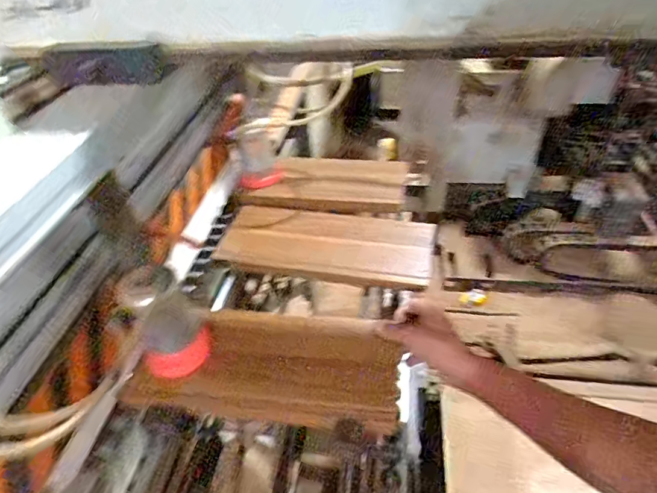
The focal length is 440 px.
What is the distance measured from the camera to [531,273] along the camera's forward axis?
37.46 inches

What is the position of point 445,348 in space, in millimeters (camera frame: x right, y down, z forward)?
(139, 121, 524)

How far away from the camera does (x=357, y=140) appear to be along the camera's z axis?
1056 mm

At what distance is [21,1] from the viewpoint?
42.4cm

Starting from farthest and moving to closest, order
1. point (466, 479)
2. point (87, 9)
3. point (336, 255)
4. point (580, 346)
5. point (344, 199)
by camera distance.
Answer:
point (580, 346), point (466, 479), point (344, 199), point (336, 255), point (87, 9)

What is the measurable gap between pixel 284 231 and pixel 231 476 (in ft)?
1.61

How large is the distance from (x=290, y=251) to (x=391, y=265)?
0.17 m

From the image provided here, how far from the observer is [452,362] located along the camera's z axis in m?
0.52

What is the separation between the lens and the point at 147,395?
1.788 ft

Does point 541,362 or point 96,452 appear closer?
point 96,452

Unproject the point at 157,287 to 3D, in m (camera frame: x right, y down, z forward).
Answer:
(-0.194, 0.046, 0.500)

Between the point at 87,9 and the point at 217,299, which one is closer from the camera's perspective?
the point at 87,9

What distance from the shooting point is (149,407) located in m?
0.55

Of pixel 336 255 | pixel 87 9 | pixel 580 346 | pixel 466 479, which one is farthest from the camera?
pixel 580 346

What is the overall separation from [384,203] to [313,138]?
369mm

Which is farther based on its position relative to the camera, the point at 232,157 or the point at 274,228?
the point at 232,157

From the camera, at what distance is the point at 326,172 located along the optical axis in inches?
35.85

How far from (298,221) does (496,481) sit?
804 mm

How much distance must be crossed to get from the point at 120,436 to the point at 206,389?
111 millimetres

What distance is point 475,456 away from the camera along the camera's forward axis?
1.08 meters

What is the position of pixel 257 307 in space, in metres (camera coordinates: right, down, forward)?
(-0.144, 0.123, 0.890)

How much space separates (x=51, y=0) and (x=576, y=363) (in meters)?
1.61

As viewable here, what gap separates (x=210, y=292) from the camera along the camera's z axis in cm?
74.7
